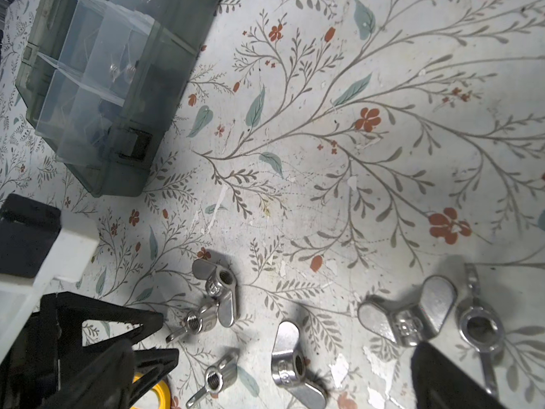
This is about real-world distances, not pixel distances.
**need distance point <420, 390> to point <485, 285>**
approx. 8.0 cm

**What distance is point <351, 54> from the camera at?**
approx. 18.8 cm

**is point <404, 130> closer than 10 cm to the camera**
nope

